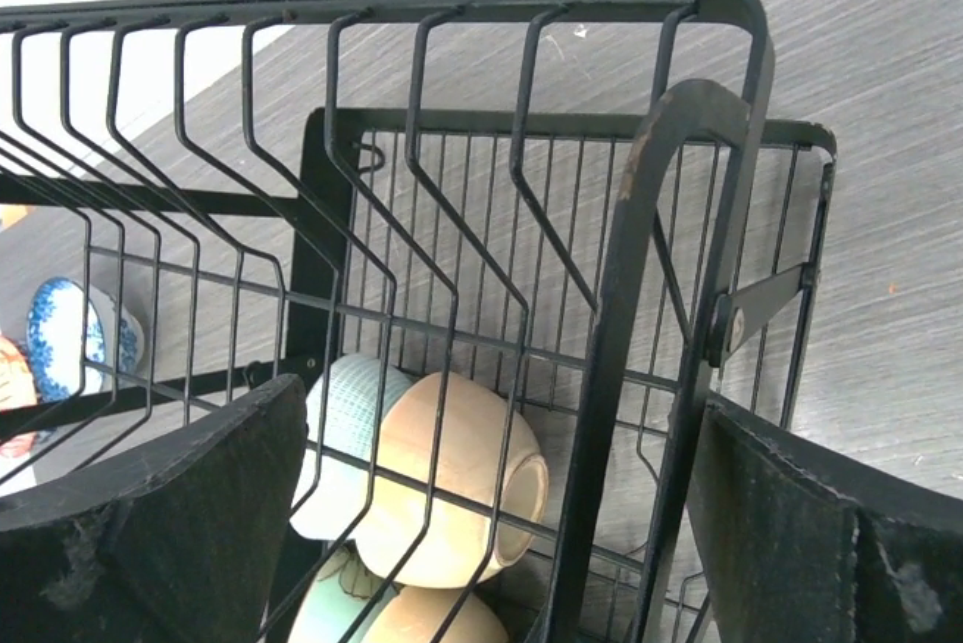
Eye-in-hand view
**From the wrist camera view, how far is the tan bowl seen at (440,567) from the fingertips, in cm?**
20 cm.

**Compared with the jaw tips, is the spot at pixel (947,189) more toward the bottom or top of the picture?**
Top.

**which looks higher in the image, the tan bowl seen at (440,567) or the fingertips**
The fingertips.

